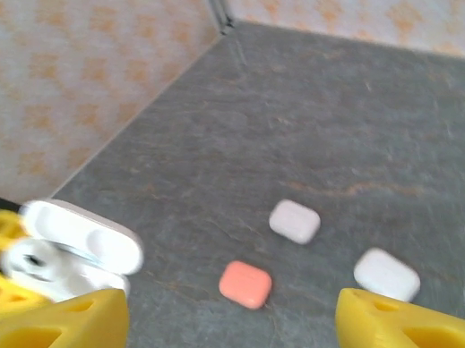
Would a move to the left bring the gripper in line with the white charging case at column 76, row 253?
Yes

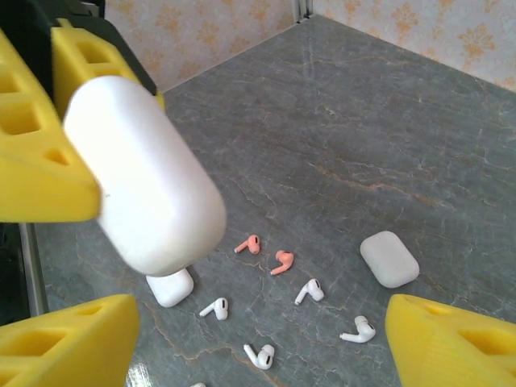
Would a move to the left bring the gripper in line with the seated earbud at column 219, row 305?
Yes

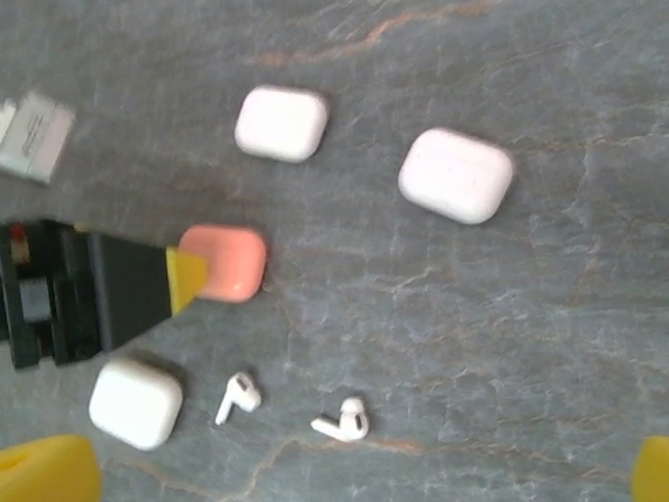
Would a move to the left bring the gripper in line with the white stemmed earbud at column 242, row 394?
Yes

